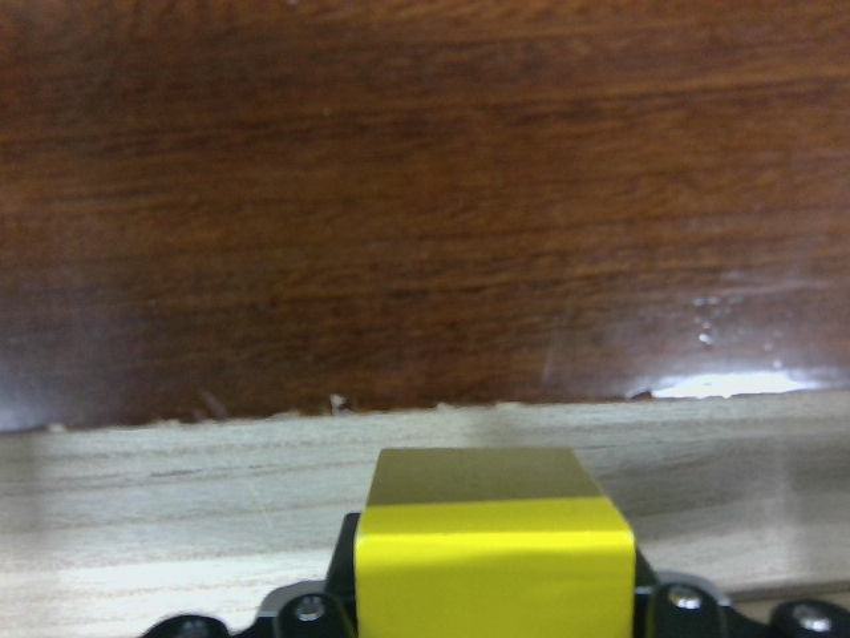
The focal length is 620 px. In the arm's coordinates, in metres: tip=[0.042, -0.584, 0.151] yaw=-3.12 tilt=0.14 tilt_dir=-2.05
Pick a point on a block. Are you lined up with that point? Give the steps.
Block: pixel (490, 550)
Where the gripper would land: (476, 542)
Error right in the picture: about -0.005 m (measured parallel to the ground, though from here the point appears right of the landing spot)
Error up in the picture: about 0.017 m
Picture right, in the arm's axes = (cos(yaw), sin(yaw)) = (cos(-3.12), sin(-3.12)) = (-1.000, -0.022)
Picture up, in the arm's axes = (-sin(yaw), cos(yaw)) = (0.022, -1.000)
Move = error right * picture right + error up * picture up = -0.005 * (-1.000, -0.022) + 0.017 * (0.022, -1.000) = (0.005, -0.017) m
New position = tip + move = (0.042, -0.584) + (0.005, -0.017) = (0.047, -0.601) m
Distance to move = sqrt(0.005^2 + (-0.017)^2) = 0.018 m
Lined up (within 0.02 m)? 0.018 < 0.02, so yes
